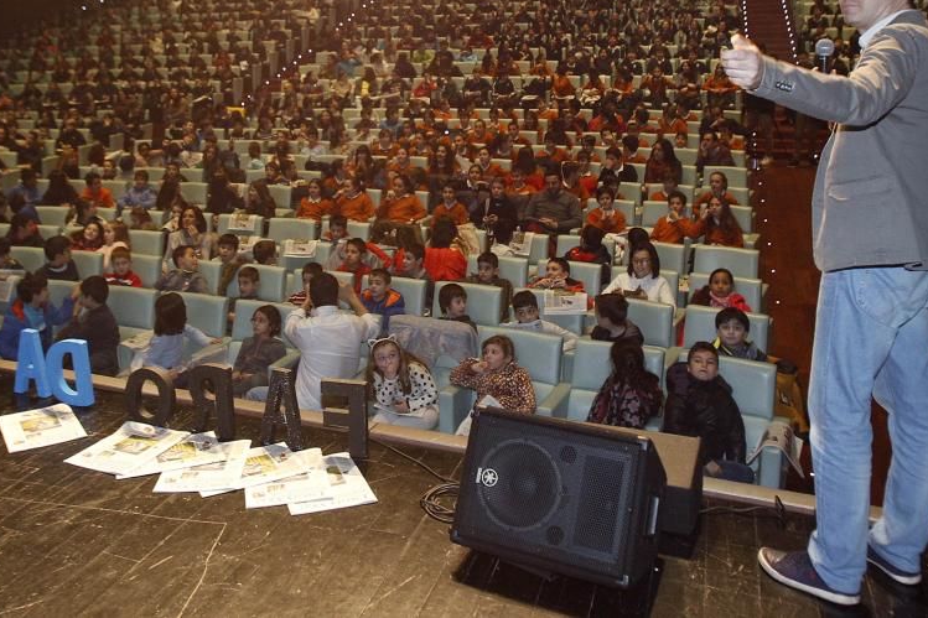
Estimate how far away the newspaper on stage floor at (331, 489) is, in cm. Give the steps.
Edge pixels: (286, 505), (373, 491)
True size ≈ 26.4 cm
Size in the image = √((373 - 286)² + (505 - 491)²) = 88 px
Focal length ≈ 950 px
Depth = focal length × true size / size in the image = 950 × 26.4 / 88 = 285.0 cm
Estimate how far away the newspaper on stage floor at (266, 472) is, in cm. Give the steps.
Edge pixels: (198, 490), (322, 459)
True size ≈ 40.2 cm
Size in the image = √((322 - 198)² + (490 - 459)²) = 128 px
Depth = focal length × true size / size in the image = 950 × 40.2 / 128 = 298.4 cm
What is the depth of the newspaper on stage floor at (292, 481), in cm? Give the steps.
Edge pixels: (243, 492), (322, 469)
True size ≈ 24.4 cm
Size in the image = √((322 - 243)² + (492 - 469)²) = 82 px
Depth = focal length × true size / size in the image = 950 × 24.4 / 82 = 282.7 cm
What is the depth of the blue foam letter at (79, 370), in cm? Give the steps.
Edge pixels: (67, 339), (74, 407)
True size ≈ 25.6 cm
Size in the image = √((74 - 67)² + (407 - 339)²) = 68 px
Depth = focal length × true size / size in the image = 950 × 25.6 / 68 = 357.6 cm
